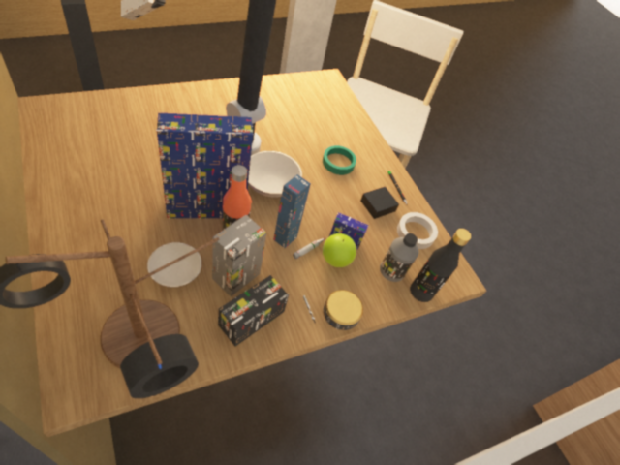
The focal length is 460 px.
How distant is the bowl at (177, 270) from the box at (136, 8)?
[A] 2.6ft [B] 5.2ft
[A]
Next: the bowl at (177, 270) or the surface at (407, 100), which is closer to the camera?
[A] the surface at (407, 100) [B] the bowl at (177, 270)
[B]
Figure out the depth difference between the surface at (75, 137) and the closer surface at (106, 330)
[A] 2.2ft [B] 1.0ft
[B]
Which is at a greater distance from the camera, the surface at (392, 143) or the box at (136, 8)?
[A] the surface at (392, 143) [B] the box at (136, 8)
[A]
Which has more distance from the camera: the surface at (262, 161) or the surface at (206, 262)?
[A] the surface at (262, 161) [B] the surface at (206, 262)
[A]
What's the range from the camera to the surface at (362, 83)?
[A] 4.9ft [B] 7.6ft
[B]
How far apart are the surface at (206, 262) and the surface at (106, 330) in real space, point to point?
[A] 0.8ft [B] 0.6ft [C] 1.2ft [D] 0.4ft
[A]
